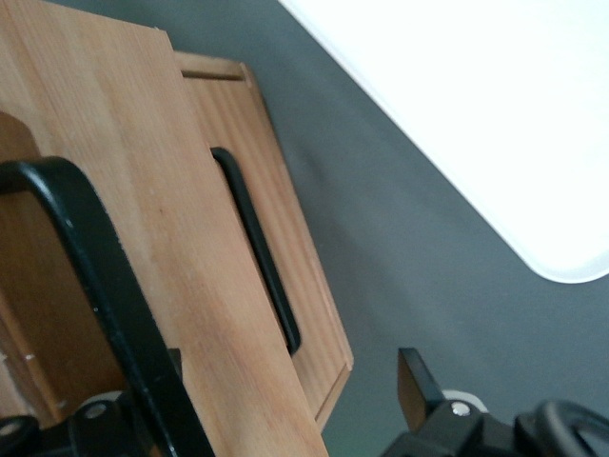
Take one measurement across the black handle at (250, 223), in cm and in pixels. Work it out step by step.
Actual size ≈ 15.7 cm
Opposite edges: (221, 147), (298, 347)
Apparent size = √((298 - 221)² + (347 - 147)²) = 214 px
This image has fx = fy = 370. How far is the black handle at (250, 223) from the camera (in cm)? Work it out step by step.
Distance = focal length × actual size / apparent size = 370 × 15.7 / 214 = 27.1 cm
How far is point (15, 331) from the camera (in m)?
0.120
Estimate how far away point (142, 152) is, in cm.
16.7
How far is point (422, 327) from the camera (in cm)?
37.3
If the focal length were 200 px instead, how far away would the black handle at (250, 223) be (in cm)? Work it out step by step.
Distance = focal length × actual size / apparent size = 200 × 15.7 / 214 = 14.7 cm
